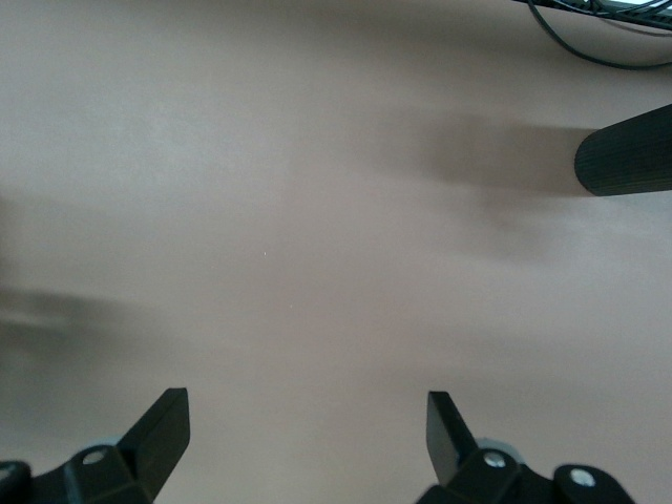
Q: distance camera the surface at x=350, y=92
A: About 57.1 cm
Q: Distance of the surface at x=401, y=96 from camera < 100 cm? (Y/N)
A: Y
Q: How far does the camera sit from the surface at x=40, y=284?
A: About 59.2 cm
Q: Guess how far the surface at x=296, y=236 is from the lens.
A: About 58.7 cm
